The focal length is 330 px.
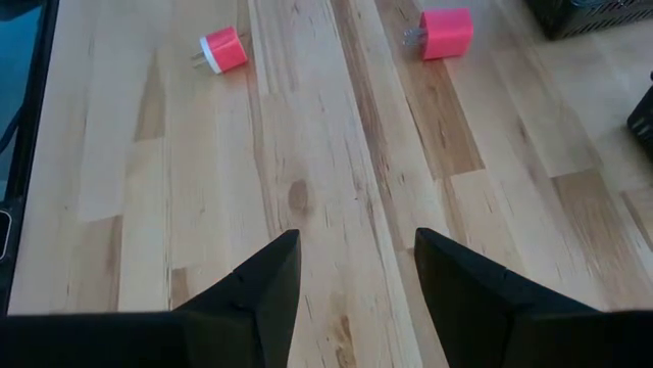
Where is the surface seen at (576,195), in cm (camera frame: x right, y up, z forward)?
(18.7, -0.7, 25.2)

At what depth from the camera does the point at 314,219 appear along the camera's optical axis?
0.879 feet

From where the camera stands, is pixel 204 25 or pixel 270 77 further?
pixel 204 25

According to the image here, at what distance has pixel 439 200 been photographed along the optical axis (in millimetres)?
262

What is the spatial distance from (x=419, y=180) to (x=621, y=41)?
0.229m

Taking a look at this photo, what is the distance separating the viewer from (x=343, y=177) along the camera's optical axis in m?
0.278

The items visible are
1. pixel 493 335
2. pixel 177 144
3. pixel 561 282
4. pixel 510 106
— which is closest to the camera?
pixel 493 335

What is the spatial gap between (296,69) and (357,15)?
8.8 centimetres

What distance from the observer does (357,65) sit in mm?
317

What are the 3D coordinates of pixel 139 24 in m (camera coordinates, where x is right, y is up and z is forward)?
(-0.220, 0.183, 0.369)

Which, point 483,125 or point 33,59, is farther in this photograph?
point 33,59

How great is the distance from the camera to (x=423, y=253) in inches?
3.81

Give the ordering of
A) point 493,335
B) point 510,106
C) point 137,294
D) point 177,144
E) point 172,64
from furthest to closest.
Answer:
1. point 172,64
2. point 177,144
3. point 510,106
4. point 137,294
5. point 493,335

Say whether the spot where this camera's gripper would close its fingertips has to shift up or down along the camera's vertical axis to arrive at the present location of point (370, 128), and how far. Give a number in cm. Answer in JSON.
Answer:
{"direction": "up", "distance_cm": 7.0}

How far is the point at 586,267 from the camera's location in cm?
23.4

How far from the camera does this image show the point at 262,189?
0.925ft

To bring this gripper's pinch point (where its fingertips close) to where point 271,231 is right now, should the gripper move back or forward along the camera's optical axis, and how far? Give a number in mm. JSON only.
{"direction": "forward", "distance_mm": 159}

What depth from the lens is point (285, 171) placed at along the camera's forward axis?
285 mm

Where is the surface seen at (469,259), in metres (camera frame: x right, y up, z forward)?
(0.034, -0.018, 0.082)

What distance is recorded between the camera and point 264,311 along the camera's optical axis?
0.064m

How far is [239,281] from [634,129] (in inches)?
12.79

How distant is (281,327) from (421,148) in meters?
0.229

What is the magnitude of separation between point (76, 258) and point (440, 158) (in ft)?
1.044

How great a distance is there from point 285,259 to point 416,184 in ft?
0.673

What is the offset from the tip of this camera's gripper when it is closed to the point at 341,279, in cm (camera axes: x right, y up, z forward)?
(-0.5, -5.2, 14.0)

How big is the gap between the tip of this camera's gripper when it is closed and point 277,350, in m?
0.045
